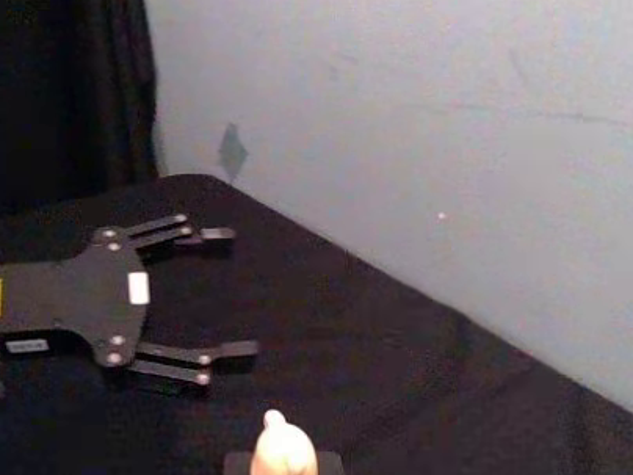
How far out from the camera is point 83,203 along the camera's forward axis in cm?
74.8

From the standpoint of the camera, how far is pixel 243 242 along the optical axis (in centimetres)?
64.3

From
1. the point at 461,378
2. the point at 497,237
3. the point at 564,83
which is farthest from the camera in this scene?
the point at 497,237

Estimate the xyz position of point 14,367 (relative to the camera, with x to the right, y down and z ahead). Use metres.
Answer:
(-0.231, 0.100, 0.447)

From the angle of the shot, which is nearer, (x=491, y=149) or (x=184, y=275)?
(x=491, y=149)

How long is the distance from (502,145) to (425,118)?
0.242 ft

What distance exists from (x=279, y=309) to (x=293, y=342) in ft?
0.16

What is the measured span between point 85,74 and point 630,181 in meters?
0.72

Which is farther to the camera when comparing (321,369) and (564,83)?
(321,369)

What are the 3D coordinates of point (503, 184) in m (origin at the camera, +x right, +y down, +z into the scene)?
(0.133, -0.038, 0.463)

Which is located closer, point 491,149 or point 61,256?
point 491,149

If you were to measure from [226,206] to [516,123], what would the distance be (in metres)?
0.38

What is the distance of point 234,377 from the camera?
0.44 m

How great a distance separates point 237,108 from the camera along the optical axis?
72.9 centimetres

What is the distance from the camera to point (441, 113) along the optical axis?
1.614 feet

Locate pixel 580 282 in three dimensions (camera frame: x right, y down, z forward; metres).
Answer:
(0.177, 0.031, 0.434)

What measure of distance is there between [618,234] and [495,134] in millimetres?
108

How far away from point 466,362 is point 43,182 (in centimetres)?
70.1

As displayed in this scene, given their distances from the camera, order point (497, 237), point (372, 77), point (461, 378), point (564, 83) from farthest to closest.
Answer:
point (372, 77), point (497, 237), point (461, 378), point (564, 83)

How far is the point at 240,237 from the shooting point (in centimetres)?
65.4

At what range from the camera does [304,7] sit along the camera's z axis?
0.58 meters

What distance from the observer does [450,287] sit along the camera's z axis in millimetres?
534

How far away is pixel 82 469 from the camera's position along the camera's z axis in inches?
14.17
